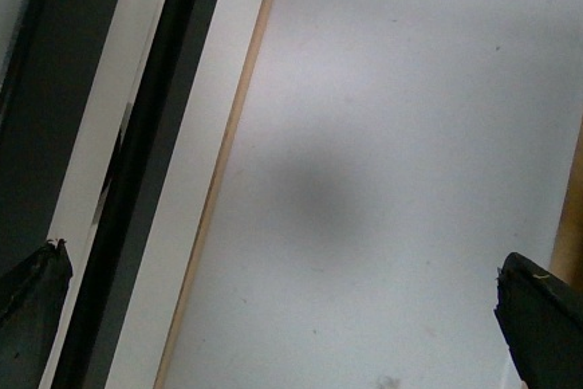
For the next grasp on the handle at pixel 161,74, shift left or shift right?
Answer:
left
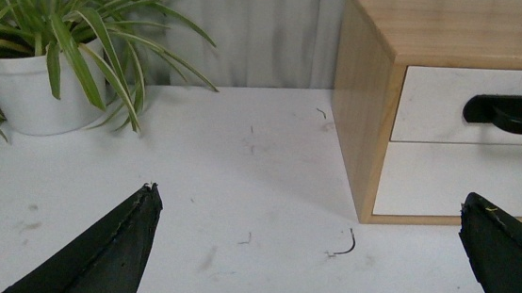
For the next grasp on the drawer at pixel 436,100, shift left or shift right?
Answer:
right
